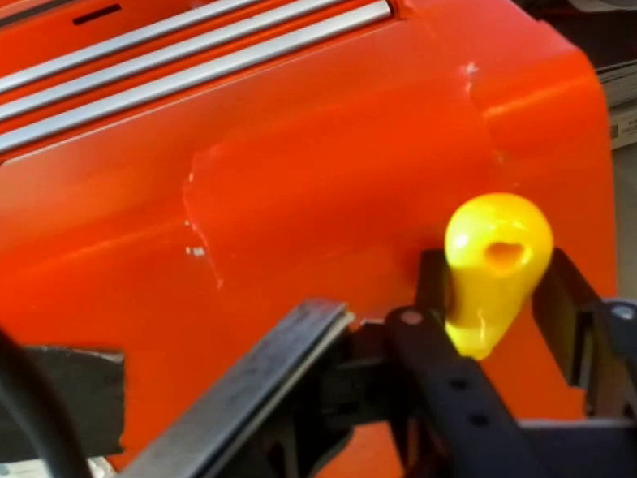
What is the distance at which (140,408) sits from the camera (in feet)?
0.677

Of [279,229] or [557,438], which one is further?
[279,229]

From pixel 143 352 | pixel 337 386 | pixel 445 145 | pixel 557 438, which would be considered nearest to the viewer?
pixel 557 438

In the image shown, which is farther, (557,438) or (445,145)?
(445,145)

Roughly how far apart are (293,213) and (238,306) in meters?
0.036

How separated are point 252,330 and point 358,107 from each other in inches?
3.00

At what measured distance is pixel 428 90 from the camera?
0.565 ft

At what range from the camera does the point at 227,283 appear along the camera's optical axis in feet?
0.589

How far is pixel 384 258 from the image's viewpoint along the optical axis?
179mm

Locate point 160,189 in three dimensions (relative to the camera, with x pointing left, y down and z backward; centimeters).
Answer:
(4.5, -1.4, -17.8)

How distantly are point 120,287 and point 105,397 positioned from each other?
41mm

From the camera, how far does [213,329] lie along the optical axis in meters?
0.190

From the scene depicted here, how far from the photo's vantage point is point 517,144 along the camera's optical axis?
16.4cm

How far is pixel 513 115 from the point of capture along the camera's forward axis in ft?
0.529

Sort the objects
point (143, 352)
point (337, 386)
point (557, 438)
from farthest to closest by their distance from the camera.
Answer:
point (143, 352)
point (337, 386)
point (557, 438)

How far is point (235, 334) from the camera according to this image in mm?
191

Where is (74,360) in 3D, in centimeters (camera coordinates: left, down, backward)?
(7.2, 3.6, -18.9)

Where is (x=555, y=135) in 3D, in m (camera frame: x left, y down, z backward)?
(-0.068, -0.030, -0.164)

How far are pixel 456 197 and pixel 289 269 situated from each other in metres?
0.054

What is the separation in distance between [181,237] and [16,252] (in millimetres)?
47

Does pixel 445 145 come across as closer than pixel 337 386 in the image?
No

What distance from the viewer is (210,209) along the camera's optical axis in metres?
0.170
